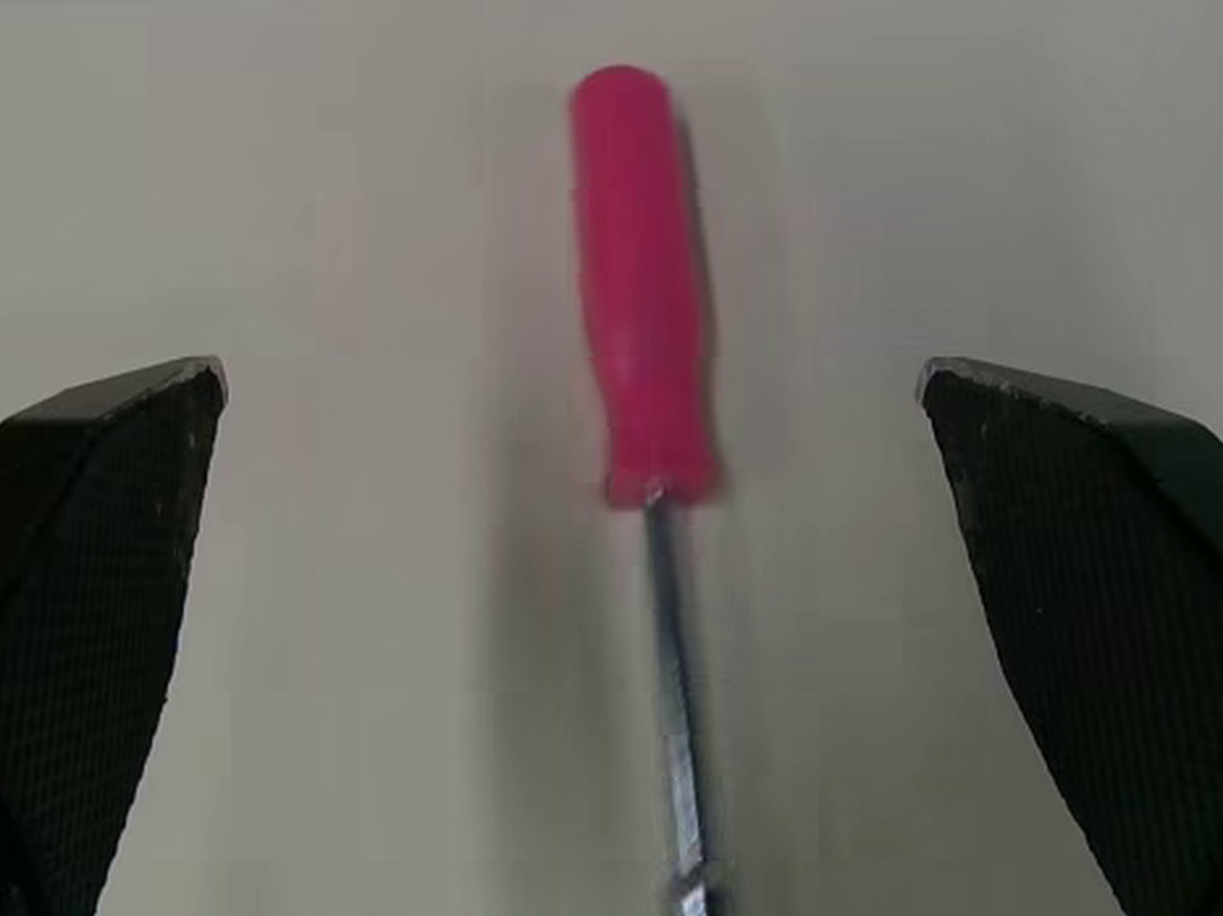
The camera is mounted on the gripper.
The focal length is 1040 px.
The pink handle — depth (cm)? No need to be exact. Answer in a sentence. The distance from the camera to the pink handle is 19 centimetres.
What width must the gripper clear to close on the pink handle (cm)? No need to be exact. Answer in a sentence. The span of the pink handle from edge to edge is 2 centimetres.
